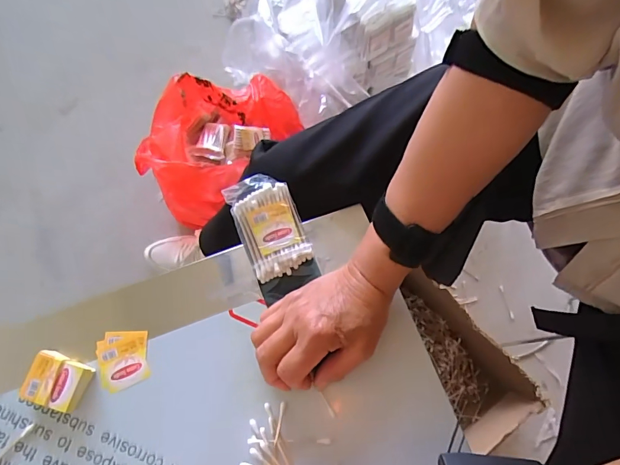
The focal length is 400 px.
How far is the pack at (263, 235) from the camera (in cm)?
38.8
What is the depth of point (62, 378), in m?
0.346
